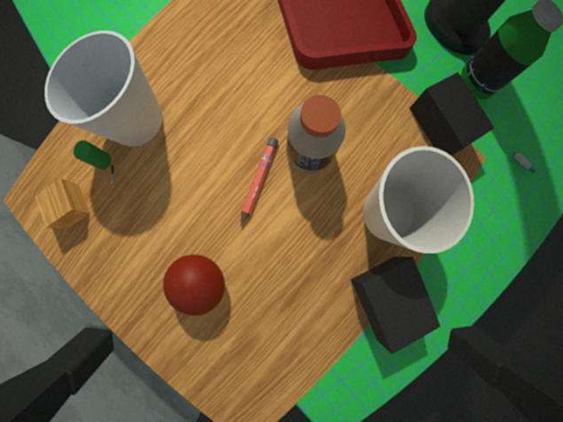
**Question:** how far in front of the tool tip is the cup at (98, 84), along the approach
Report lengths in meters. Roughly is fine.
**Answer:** 0.23 m

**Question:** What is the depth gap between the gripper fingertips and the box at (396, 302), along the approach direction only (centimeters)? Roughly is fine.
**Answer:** 17 cm

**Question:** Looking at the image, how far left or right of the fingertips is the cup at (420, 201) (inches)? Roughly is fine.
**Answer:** 6 in to the right

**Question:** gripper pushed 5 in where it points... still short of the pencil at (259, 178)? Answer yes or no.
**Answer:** yes

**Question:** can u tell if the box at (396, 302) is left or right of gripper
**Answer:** right

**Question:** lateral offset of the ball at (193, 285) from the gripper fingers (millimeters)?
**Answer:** 61 mm to the left

